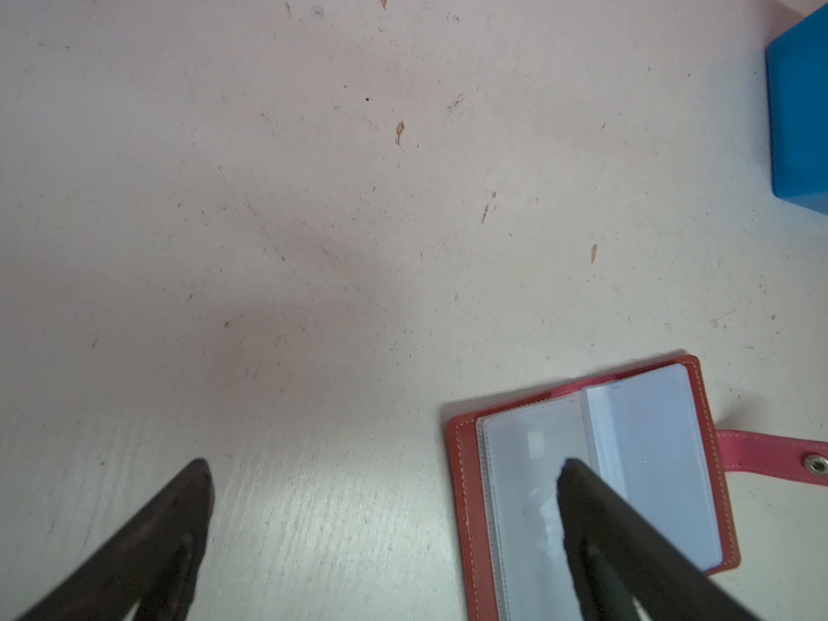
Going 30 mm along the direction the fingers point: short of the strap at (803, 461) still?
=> Yes
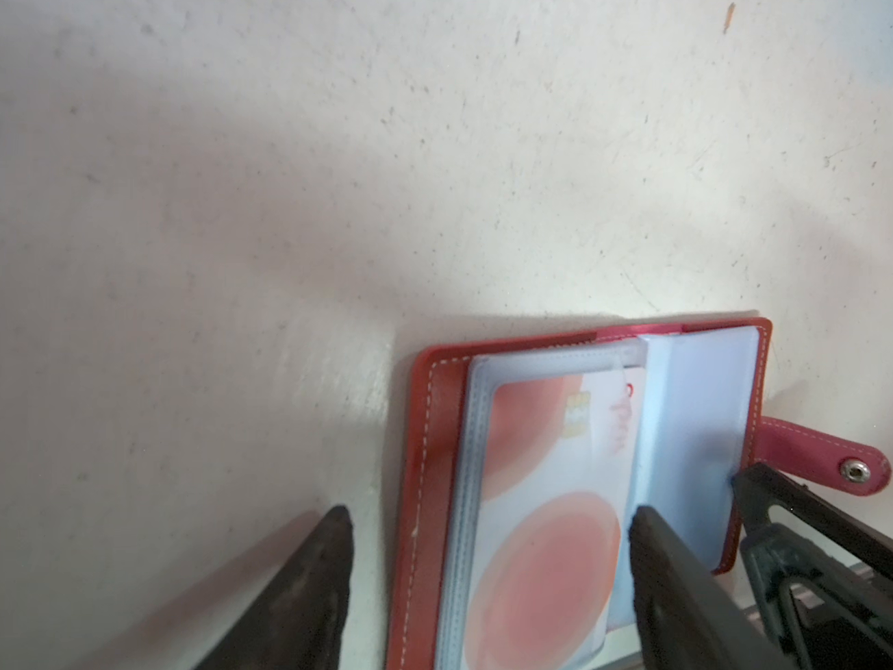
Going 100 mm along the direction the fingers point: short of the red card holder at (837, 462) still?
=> No
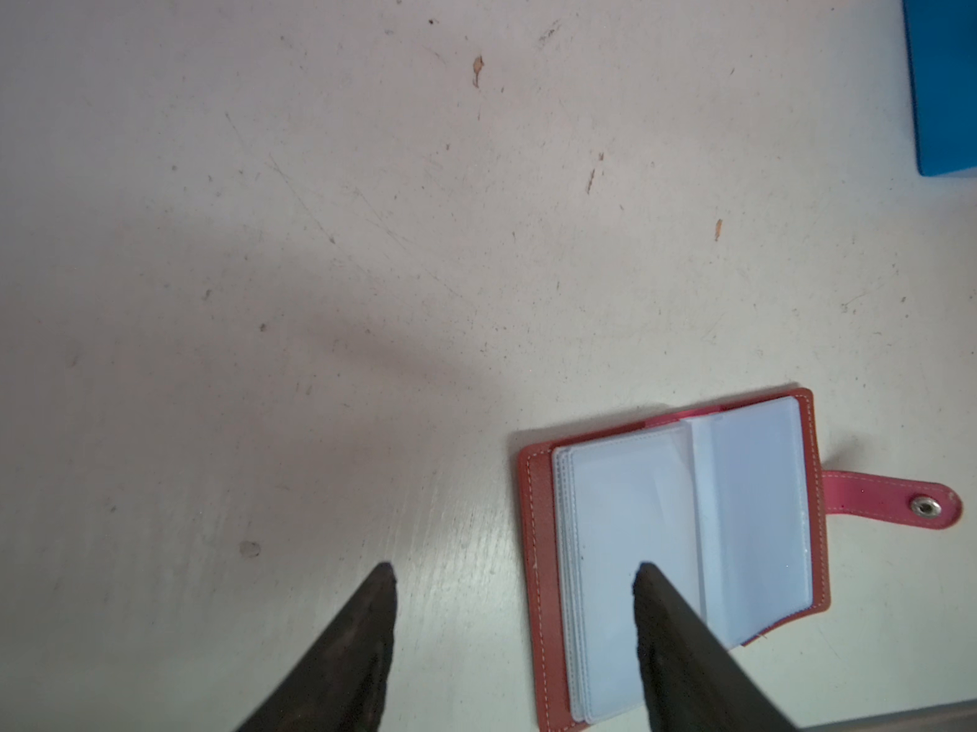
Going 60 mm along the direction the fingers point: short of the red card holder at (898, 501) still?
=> Yes
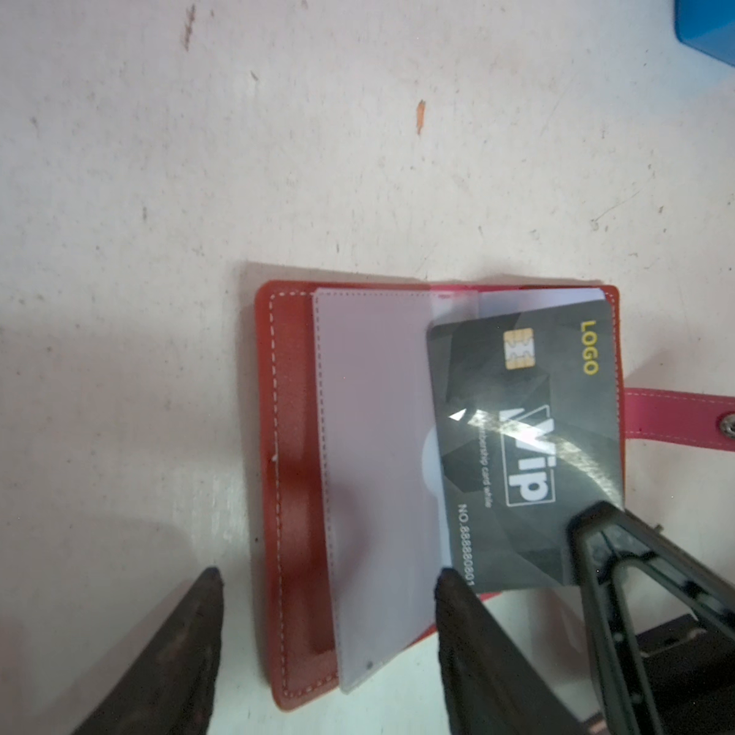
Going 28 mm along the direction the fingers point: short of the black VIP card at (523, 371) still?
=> Yes
